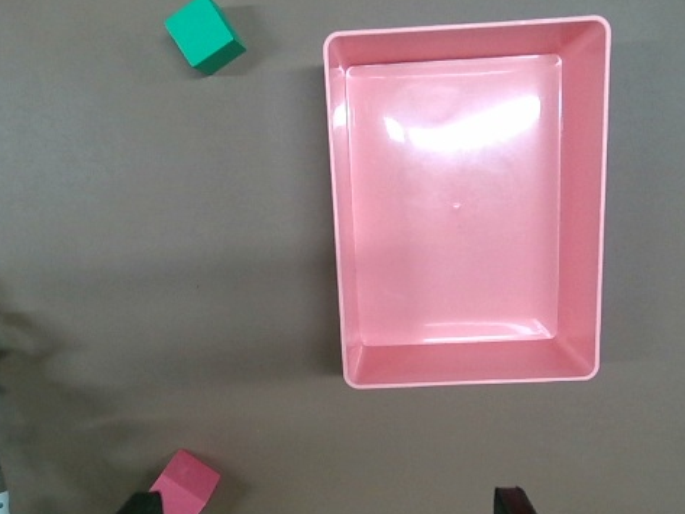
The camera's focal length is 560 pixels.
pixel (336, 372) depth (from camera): 637 mm.
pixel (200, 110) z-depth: 602 mm.
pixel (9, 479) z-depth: 696 mm.
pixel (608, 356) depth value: 606 mm.
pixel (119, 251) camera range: 635 mm.
